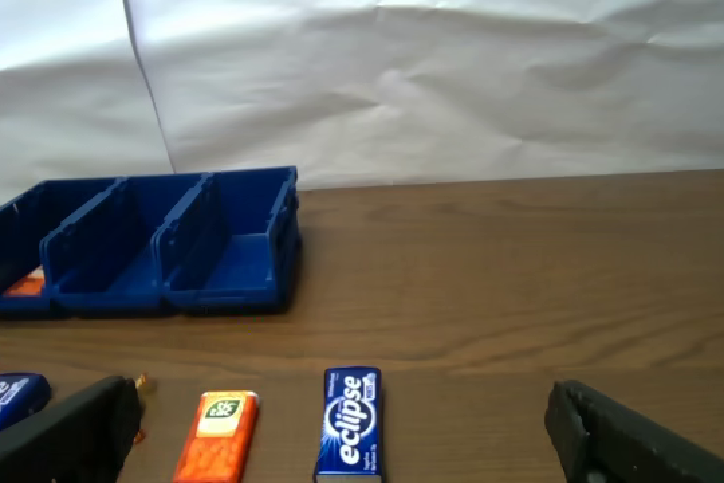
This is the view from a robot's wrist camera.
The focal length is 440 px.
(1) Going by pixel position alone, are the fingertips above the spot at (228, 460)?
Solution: yes
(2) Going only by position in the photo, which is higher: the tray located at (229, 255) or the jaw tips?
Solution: the tray located at (229, 255)
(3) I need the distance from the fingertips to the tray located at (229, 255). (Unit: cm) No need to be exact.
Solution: 40
